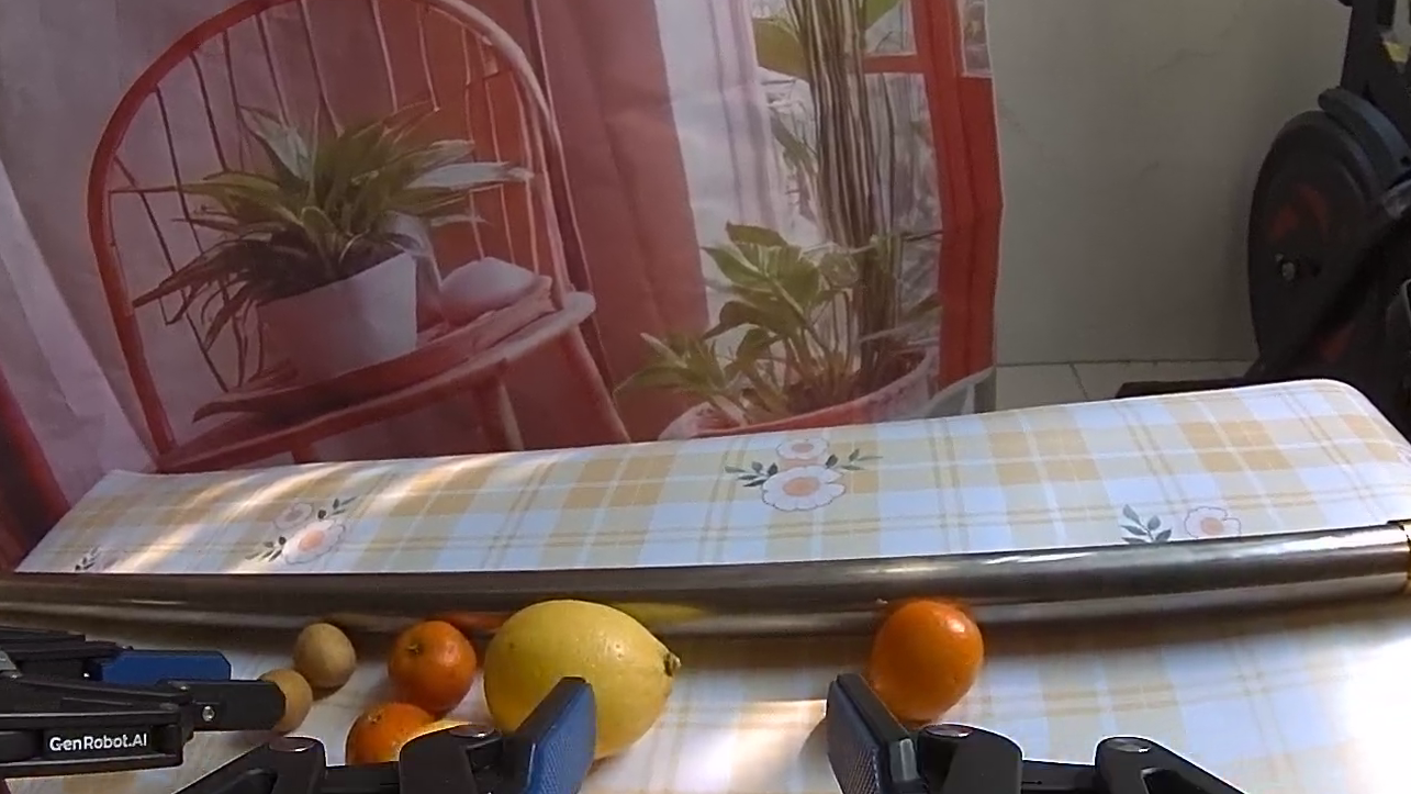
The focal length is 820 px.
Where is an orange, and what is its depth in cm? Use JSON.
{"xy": [928, 652], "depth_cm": 24.7}
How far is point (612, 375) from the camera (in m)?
0.776
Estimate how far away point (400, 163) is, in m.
0.584
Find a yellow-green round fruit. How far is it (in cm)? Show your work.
Position in the image: (550, 642)
Edge pixels: (487, 646), (665, 702)
Apparent size = √((665 - 487)² + (702 - 646)²) = 187 px
Actual size ≈ 6.1 cm
Distance = focal length · actual size / apparent size = 820 · 6.1 / 187 = 26.7 cm
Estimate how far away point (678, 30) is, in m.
0.629
